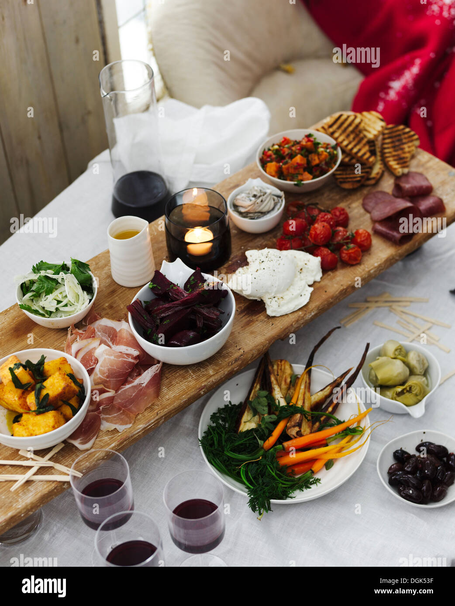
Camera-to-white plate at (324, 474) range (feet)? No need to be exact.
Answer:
~4 ft
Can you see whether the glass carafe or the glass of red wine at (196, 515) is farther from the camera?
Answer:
the glass carafe
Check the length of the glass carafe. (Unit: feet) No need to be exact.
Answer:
~1 ft
